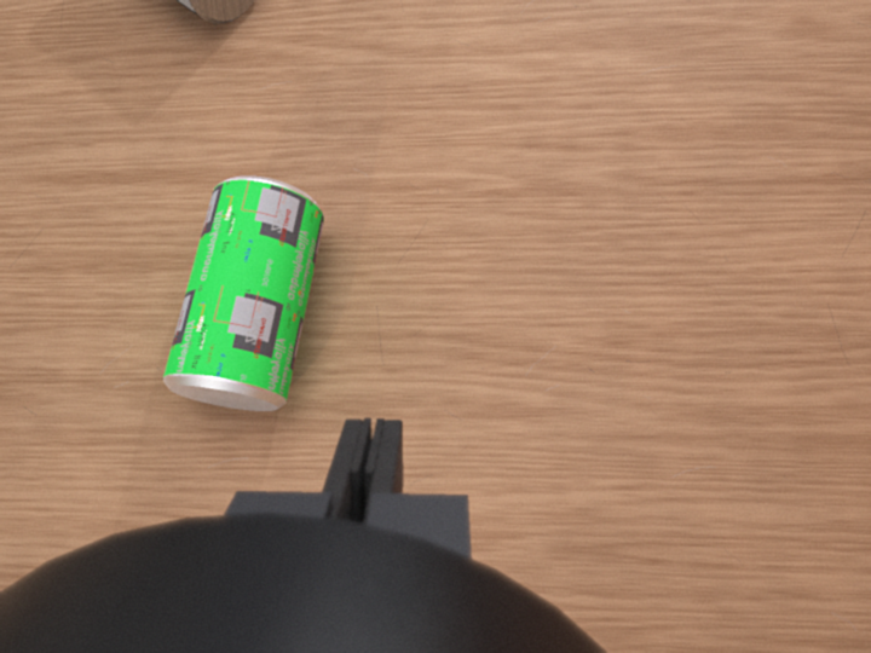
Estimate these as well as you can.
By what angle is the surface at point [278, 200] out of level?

around 32°

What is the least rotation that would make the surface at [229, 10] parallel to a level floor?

around 90°

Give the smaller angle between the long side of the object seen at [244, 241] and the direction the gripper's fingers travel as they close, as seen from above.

around 83°

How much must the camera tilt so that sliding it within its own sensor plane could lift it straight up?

around 71°

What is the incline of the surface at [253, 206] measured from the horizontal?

around 10°

